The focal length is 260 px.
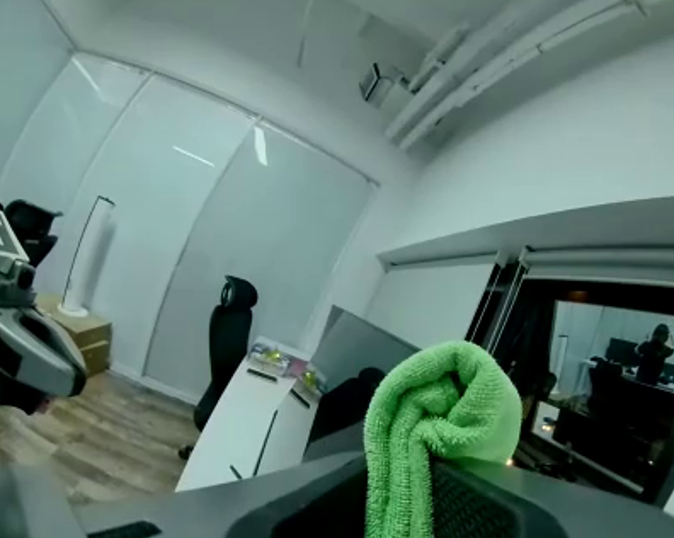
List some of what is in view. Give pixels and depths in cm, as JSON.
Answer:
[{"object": "bunched green cloth", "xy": [433, 417], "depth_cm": 7.7}]

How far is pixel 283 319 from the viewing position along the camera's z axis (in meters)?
2.117

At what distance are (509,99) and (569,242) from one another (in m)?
1.385

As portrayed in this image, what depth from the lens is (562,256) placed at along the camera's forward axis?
0.701 meters

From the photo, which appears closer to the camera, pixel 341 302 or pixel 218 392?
pixel 218 392

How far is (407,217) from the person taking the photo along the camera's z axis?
203.2cm

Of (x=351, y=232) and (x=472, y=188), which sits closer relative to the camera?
(x=472, y=188)

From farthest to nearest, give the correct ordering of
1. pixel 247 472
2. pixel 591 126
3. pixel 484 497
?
pixel 591 126 → pixel 247 472 → pixel 484 497

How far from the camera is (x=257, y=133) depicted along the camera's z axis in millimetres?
2132

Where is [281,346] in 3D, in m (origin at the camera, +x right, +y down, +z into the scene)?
(-0.452, 0.593, 2.006)

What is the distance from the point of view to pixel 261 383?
1130 mm

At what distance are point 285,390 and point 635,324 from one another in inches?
56.10

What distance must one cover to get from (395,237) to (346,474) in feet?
6.767

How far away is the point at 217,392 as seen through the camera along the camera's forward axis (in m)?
1.226

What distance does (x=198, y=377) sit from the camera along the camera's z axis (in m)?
1.965

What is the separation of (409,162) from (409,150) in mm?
122

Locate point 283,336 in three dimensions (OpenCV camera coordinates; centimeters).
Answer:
(-45.3, 53.7, 211.1)

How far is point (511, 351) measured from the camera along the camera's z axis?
843mm
